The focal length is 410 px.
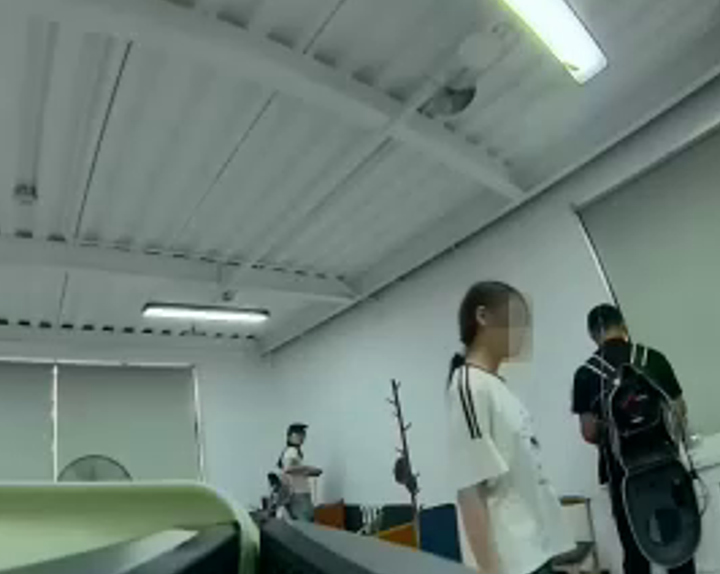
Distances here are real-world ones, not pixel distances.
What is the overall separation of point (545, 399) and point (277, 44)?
2791 mm

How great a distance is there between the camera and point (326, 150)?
2.42 metres

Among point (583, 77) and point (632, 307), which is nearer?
point (583, 77)

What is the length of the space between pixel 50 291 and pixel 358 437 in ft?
10.85

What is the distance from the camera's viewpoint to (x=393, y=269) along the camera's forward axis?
152.36 inches

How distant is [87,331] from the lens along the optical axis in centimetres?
388.8

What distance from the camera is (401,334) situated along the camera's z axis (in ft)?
12.86

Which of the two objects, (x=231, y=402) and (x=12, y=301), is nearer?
(x=12, y=301)

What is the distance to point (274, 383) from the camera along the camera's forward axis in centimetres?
522.8

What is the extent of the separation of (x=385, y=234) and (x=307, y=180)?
1.10 m

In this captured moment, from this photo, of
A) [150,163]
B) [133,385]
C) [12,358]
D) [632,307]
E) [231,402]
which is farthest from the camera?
[231,402]

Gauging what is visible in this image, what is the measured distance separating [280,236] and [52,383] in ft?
10.09

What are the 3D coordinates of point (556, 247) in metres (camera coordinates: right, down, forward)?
(1.456, -0.297, 3.066)

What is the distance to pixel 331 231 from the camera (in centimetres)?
329.2

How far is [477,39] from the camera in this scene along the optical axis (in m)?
1.63

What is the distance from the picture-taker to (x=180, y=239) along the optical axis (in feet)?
9.26

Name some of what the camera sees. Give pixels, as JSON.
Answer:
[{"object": "dish", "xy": [74, 515]}]

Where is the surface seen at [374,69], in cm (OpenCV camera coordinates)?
(10.9, -108.1, 198.2)
